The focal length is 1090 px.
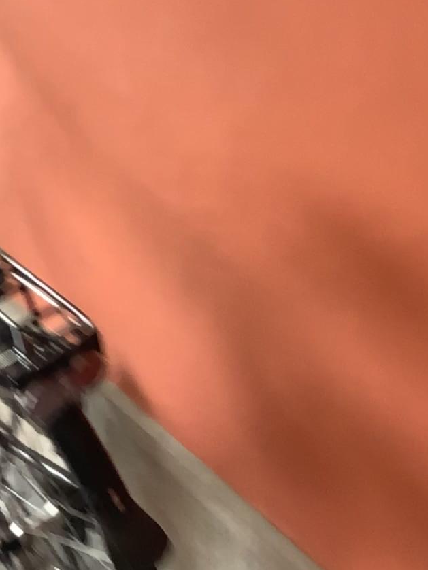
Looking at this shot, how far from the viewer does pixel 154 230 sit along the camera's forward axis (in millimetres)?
1671

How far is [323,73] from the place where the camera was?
1236 mm

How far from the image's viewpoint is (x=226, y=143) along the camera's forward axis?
144cm

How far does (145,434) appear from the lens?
1867mm

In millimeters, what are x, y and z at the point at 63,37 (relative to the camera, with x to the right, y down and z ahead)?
(-241, -394, 1726)

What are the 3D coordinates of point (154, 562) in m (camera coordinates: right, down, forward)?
(-0.09, 0.44, 1.84)

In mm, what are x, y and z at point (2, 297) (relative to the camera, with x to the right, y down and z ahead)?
(-286, 15, 1512)

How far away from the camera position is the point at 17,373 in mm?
1459

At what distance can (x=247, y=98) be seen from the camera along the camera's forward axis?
1.37m

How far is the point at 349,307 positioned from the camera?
133 cm

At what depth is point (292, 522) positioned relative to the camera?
1.58 meters

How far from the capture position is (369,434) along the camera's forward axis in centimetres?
138
